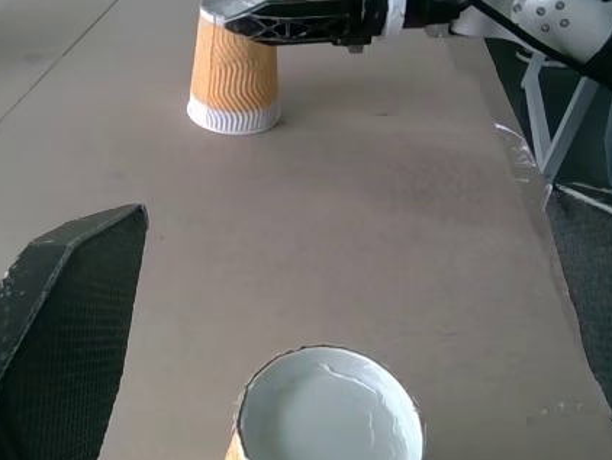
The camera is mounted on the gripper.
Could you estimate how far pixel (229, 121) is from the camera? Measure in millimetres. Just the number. 393
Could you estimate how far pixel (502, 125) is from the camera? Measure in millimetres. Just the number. 446
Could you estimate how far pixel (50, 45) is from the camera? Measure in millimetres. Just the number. 476
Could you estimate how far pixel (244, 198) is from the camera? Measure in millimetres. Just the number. 358
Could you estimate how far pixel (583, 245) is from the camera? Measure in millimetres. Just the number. 91
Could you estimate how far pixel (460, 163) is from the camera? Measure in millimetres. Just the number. 405
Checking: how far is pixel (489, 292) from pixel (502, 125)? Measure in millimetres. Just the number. 181
